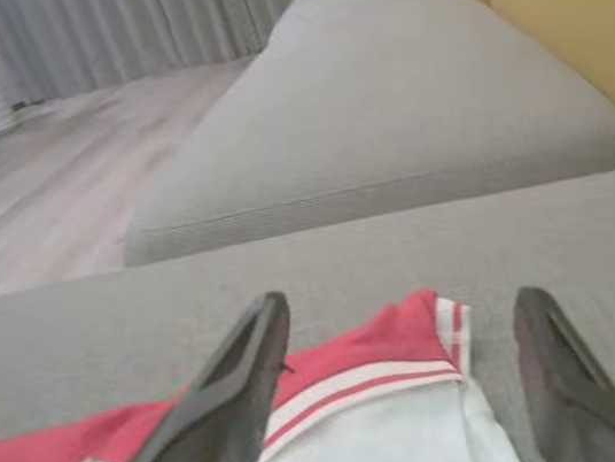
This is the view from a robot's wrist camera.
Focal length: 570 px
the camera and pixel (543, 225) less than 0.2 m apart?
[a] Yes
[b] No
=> b
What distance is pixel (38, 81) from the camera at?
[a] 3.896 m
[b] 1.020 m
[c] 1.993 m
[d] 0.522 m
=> a
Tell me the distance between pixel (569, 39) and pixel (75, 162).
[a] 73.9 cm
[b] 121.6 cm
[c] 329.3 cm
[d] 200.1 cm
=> d
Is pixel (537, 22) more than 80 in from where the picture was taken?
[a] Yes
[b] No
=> b
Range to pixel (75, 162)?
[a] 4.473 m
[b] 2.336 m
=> b
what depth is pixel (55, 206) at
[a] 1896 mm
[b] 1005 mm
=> a
